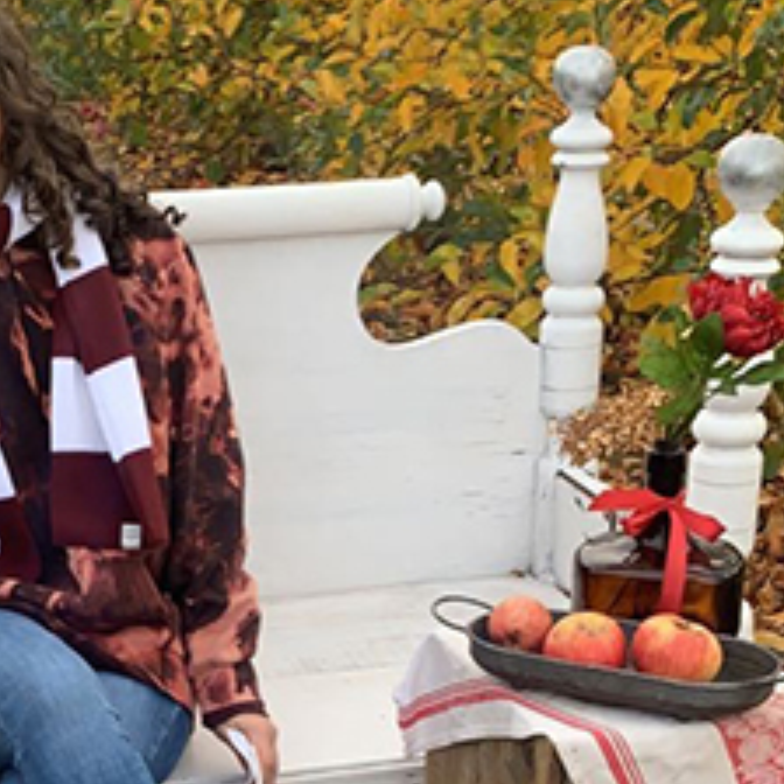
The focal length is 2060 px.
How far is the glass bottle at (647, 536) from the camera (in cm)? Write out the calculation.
Opposite edges: (660, 439), (660, 612)
True size ≈ 19.2 cm
Size in the image = 612 - 439 = 173 px
Distance from the camera = focal length · true size / size in the image = 2060 · 19.2 / 173 = 228.6 cm
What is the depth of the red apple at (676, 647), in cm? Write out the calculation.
Opposite edges: (630, 647), (722, 647)
True size ≈ 9.5 cm
Size in the image = 722 - 630 = 92 px
Distance from the camera = focal length · true size / size in the image = 2060 · 9.5 / 92 = 212.7 cm
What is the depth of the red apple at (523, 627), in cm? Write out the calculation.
Opposite edges: (486, 624), (552, 624)
True size ≈ 7.2 cm
Size in the image = 552 - 486 = 66 px
Distance from the camera = focal length · true size / size in the image = 2060 · 7.2 / 66 = 224.7 cm
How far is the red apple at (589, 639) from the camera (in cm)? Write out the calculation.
Opposite edges: (544, 637), (626, 644)
True size ≈ 8.6 cm
Size in the image = √((626 - 544)² + (644 - 637)²) = 82 px
Distance from the camera = focal length · true size / size in the image = 2060 · 8.6 / 82 = 216.0 cm
